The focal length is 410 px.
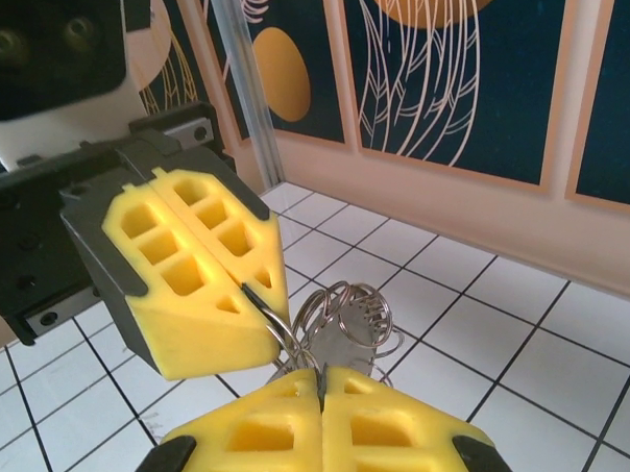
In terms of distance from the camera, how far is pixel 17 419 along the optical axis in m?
0.528

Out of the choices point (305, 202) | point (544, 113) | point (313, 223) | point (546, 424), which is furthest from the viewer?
point (305, 202)

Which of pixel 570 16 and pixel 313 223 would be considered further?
pixel 313 223

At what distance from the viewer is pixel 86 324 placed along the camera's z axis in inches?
25.90

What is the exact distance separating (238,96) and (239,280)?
0.829 metres

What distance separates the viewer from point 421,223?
712mm

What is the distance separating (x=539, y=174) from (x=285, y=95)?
498 mm

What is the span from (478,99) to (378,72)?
167 mm

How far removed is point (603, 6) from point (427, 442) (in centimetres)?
50.2

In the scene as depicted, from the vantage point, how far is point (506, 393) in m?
0.435

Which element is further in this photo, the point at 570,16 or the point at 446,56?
the point at 446,56

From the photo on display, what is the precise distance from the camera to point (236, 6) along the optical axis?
0.780 metres

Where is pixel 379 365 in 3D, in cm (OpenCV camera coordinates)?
(7.7, 15.6, 49.3)

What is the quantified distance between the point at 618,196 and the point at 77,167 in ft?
1.813

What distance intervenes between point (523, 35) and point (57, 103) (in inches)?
19.74

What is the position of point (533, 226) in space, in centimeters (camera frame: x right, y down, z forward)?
(30.7, -1.3, 57.6)

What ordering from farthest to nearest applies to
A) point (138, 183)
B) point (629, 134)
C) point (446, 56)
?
point (446, 56) → point (629, 134) → point (138, 183)

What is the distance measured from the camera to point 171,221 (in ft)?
0.397

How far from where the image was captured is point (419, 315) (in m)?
0.546

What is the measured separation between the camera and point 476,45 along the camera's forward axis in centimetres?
50.8

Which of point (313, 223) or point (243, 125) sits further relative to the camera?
point (243, 125)

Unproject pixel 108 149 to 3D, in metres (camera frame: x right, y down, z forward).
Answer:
(-0.069, -0.029, 0.137)

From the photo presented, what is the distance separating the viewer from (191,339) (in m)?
0.110
